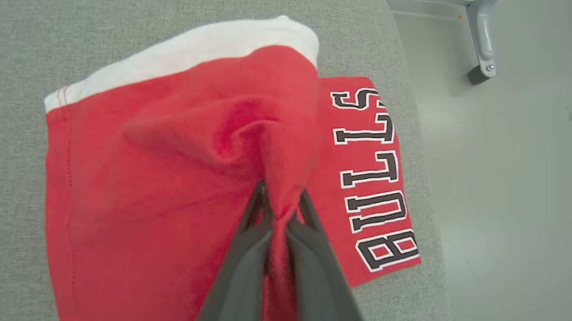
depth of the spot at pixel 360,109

~24.8 cm.

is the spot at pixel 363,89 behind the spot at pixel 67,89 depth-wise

Yes.

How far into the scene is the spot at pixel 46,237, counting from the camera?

~18.1 cm.

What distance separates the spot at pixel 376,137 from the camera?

~24.7 cm.

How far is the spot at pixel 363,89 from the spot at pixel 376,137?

~4.6 cm.

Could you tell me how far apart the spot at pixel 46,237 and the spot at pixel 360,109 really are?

~24.6 cm.

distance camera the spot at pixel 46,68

~20.1 cm.

